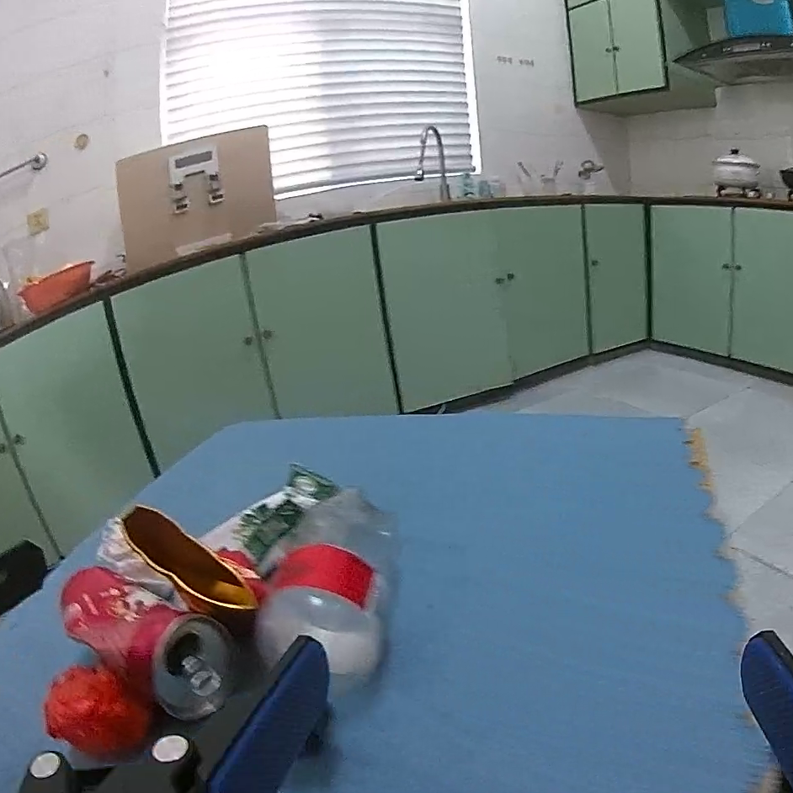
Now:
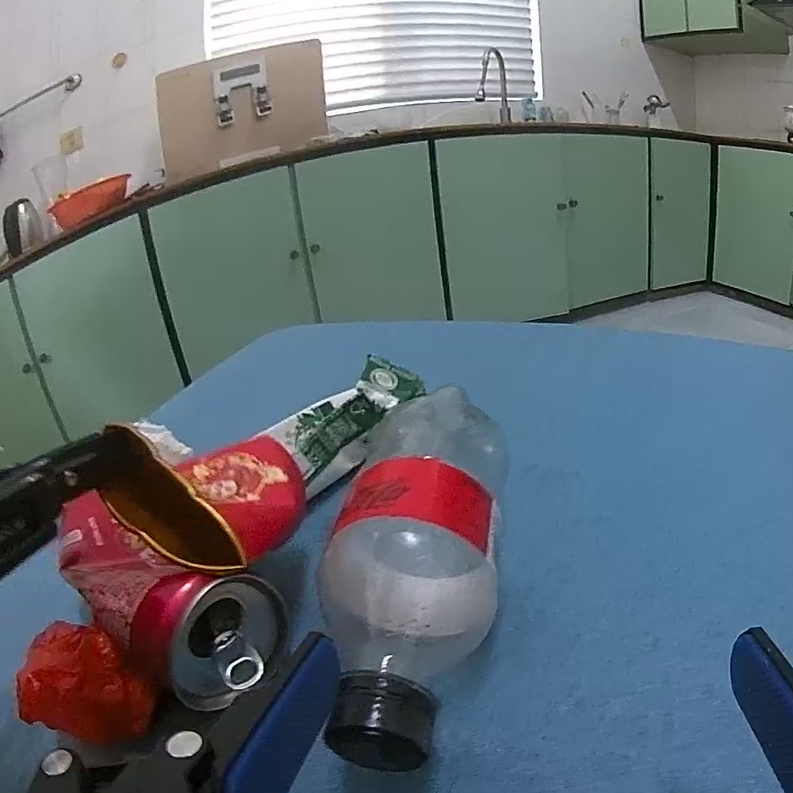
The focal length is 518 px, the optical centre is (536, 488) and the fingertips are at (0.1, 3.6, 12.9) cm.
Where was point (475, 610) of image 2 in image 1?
[360, 655]
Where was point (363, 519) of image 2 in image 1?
[284, 588]
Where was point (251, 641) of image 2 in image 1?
[209, 663]
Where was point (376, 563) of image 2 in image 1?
[294, 617]
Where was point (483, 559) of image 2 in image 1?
[367, 617]
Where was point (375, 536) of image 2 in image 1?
[293, 599]
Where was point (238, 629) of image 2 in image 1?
[198, 654]
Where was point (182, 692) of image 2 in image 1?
[166, 704]
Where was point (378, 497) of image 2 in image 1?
[295, 573]
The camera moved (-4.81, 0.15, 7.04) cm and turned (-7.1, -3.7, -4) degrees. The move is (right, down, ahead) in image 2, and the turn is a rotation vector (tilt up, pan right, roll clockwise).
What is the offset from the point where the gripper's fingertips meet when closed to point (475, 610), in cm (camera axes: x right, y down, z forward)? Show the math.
Same point in image 1: (360, 655)
Lens distortion: too large to triangulate
Depth: about 14.7 cm
Right of the camera: about -1.8 cm
Down from the camera: about 3.6 cm
Offset = (right, down, depth) - fingertips = (-1.8, 3.6, 14.7) - (0.1, 3.6, 12.9) = (-1.9, 0.0, 1.8) cm
Between the fingers? no
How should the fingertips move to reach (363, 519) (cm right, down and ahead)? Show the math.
Same point in image 1: (284, 588)
Lens distortion: too large to triangulate
Depth: about 15.1 cm
Right of the camera: about -5.3 cm
Down from the camera: about 1.0 cm
Offset = (right, down, depth) - fingertips = (-5.3, 1.0, 15.1) - (0.1, 3.6, 12.9) = (-5.4, -2.6, 2.2) cm
Between the fingers? no
